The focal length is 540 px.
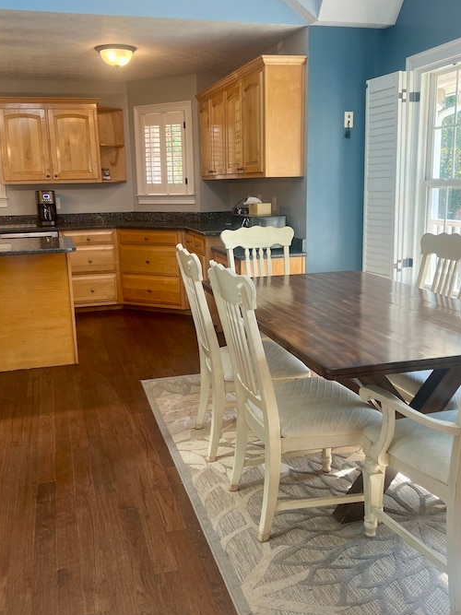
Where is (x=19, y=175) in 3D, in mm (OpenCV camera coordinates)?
(-2214, -1386, 5628)

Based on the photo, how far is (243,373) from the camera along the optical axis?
6.91ft

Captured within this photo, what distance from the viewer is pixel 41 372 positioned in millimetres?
3976

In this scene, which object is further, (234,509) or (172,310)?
(172,310)

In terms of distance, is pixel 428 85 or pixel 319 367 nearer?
pixel 319 367

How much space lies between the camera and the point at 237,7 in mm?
3650

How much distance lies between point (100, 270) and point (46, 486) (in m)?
3.59

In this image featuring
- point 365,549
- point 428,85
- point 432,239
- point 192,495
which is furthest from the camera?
point 428,85

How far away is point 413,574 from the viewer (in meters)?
1.85

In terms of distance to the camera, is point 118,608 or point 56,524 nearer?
point 118,608

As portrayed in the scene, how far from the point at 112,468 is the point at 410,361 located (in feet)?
5.16

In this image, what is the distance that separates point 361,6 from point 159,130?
2.82 metres

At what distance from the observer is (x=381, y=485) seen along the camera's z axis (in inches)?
76.1

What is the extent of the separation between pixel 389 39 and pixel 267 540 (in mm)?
3468

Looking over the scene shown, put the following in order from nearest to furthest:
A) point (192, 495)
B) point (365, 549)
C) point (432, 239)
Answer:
point (365, 549) → point (192, 495) → point (432, 239)

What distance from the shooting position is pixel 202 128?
550 cm

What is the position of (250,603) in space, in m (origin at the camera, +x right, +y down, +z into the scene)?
(0.06, 0.93, 1.74)

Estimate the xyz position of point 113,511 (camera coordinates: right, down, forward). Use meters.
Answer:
(-0.48, 0.84, 2.26)

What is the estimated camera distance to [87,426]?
10.1ft

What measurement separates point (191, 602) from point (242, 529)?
1.29ft

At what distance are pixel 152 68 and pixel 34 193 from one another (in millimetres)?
1943

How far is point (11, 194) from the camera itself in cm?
596

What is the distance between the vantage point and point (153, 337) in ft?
16.0
